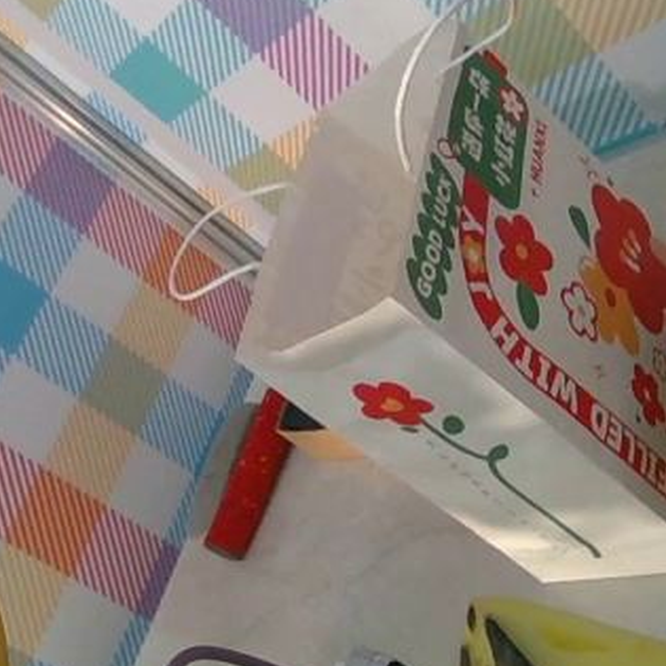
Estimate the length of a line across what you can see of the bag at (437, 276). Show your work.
True size ≈ 32.9 cm
Edges: (332, 104), (621, 574)
Apparent size = √((621 - 332)² + (574 - 104)²) = 552 px
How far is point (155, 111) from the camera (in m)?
0.958
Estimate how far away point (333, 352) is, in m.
0.391
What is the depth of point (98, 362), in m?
0.965
